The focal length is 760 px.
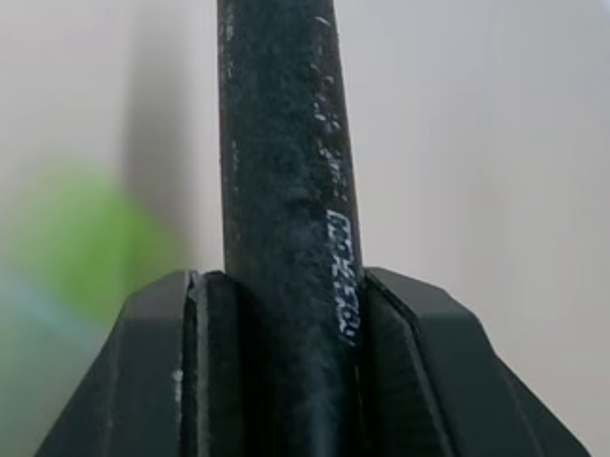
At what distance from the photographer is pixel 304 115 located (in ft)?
0.32

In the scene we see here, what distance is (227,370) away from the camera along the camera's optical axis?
73 millimetres

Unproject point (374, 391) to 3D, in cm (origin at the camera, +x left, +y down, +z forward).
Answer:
(-0.7, 1.7, 8.1)

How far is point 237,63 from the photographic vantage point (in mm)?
103

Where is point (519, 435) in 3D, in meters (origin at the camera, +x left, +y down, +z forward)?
(-0.018, 0.017, 0.066)

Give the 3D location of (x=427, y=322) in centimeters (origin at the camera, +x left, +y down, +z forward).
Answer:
(-1.2, 0.9, 7.6)

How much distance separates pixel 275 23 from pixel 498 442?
64 millimetres

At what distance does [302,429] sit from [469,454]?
1.9 centimetres

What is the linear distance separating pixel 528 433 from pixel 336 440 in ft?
0.06

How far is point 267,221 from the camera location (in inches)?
3.52

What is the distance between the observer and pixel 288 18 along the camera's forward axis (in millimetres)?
105

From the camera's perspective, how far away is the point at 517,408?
68 mm

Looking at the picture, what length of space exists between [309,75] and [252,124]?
1.1 cm

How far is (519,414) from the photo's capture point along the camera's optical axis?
68 millimetres

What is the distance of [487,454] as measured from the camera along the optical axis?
0.06 metres

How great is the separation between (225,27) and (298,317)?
48mm

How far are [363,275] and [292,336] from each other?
0.045ft

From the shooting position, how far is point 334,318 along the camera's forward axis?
83 mm
